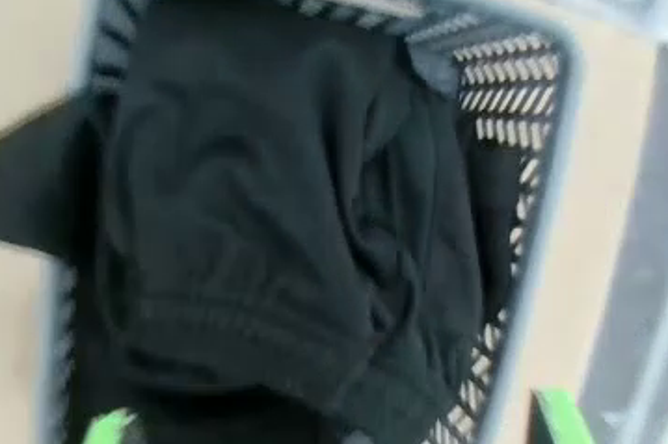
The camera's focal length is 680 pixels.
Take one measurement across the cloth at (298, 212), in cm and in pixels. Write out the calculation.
Physical span ≈ 18.8 cm
Edges: (75, 312), (459, 141)
Span in pixels = √((459 − 75)² + (312 − 141)²) = 420 px
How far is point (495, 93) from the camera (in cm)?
37.4
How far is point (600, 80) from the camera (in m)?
0.449
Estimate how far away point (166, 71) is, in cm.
24.7
